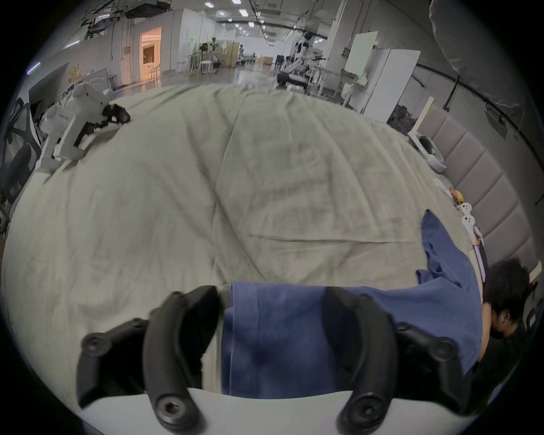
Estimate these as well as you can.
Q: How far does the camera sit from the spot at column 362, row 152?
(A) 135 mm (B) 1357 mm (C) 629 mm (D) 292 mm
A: D
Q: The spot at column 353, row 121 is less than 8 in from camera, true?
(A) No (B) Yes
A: A
